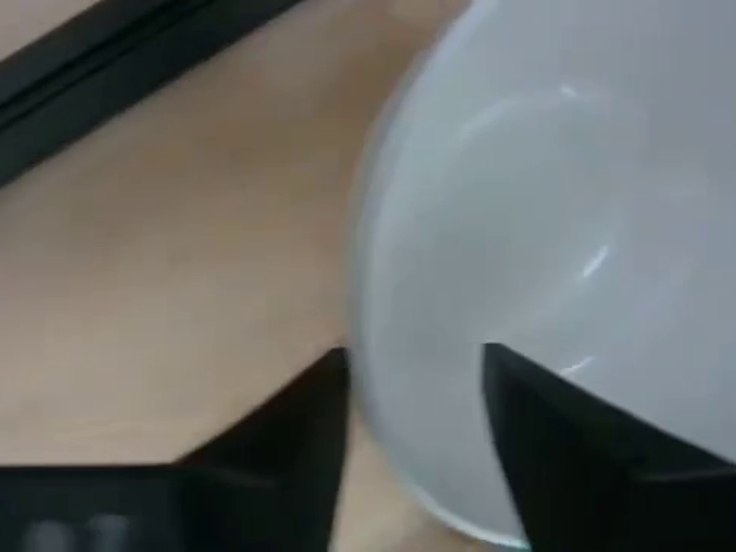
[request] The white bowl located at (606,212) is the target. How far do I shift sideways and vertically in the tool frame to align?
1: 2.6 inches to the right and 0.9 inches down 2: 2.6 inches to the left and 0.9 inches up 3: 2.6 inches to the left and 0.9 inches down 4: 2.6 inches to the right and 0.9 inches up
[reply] 4
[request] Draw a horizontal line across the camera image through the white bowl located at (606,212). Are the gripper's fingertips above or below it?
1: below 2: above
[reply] 1
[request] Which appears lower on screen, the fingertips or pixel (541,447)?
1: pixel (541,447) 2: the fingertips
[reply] 1
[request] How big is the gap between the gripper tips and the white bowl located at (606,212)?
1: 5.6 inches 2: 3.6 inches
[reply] 2
